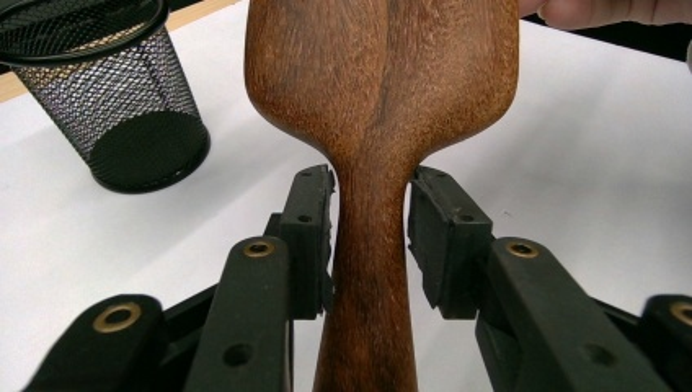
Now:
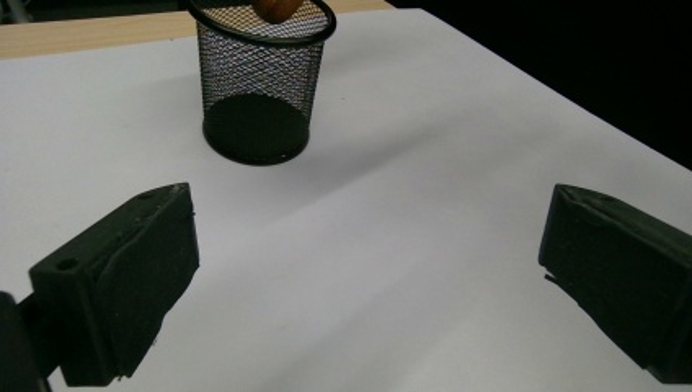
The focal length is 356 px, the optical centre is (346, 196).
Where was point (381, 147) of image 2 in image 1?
hidden
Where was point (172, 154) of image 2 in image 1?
[56, 205]
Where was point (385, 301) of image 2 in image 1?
hidden
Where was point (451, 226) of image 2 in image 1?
hidden
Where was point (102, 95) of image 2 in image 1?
out of view
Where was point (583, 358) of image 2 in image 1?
hidden
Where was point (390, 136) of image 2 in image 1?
hidden
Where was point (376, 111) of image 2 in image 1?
hidden
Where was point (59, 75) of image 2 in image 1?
out of view
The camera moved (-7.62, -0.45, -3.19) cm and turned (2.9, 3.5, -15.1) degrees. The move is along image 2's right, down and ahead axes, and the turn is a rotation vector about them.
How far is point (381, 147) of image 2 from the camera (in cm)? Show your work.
Match in image 1: hidden, so can't triangulate
Depth ≈ 31.0 cm
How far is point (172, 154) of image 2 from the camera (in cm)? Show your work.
Match in image 1: (56, 205)
Lens distortion: small
Corrected for the turn = (56, 205) rotated by (-2.9, -3.5, 15.1) degrees = (25, 141)
Disparity in x = 25 - 172 = -147 px
Pixels from centre = 25 - 346 = -321 px
Depth = (focal length · move right - pixels from centre · move ahead) / disparity = (356 · (-7.62) - (-321) · (-3.19)) / (-147) = (-2712.72 - 1023.99) / (-147) = -3736.71 / (-147) = 25.4 cm
